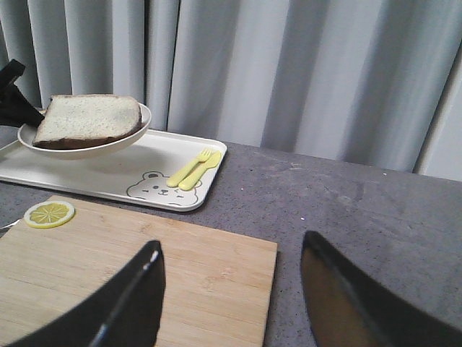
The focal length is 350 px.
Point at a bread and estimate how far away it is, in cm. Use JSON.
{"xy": [77, 122], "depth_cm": 53.1}
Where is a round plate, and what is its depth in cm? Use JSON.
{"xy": [26, 133], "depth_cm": 53.6}
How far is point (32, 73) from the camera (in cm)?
85.5
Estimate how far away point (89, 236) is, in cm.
43.8
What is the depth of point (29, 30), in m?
0.814
